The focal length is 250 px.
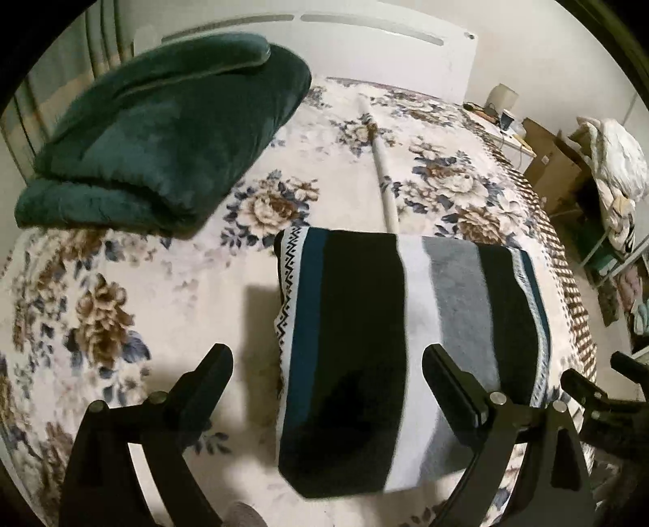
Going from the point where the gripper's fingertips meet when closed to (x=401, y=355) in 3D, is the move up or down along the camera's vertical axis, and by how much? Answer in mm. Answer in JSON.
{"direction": "down", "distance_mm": 27}

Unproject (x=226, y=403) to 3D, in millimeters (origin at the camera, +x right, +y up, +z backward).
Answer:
(-118, -153, -248)

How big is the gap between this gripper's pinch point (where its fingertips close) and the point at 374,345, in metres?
0.063

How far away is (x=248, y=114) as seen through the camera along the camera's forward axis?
38.8 cm

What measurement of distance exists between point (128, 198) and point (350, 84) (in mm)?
976

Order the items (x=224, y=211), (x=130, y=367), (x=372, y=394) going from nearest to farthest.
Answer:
(x=372, y=394)
(x=130, y=367)
(x=224, y=211)

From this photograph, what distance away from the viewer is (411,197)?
0.467m

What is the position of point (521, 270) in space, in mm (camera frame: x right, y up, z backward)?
(235, 5, -231)

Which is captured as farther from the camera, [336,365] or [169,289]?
[169,289]

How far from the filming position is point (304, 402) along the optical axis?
0.160 m

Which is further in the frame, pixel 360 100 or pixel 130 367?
pixel 360 100

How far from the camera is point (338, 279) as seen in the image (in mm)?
203

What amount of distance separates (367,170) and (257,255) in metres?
0.304

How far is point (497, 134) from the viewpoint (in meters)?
0.911

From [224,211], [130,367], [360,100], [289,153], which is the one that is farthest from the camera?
[360,100]

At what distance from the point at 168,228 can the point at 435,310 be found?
38.7cm

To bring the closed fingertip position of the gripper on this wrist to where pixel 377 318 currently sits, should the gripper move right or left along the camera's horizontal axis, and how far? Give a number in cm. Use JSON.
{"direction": "right", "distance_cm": 4.0}

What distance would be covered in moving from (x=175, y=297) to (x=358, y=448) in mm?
297

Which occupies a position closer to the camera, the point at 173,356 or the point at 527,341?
the point at 527,341

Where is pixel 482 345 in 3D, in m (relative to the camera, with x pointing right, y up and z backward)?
(0.138, -0.064, -0.183)

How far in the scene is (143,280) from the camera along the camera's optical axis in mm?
305

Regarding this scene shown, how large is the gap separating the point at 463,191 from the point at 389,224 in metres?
0.261

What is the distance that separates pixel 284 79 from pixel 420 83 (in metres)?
0.874

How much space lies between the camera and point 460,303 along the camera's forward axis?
7.92 inches

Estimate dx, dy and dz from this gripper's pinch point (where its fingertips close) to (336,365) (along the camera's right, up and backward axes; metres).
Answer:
(0.007, -0.031, -0.041)

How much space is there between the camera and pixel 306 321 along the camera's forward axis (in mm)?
184

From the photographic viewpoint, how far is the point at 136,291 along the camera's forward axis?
29.4 centimetres
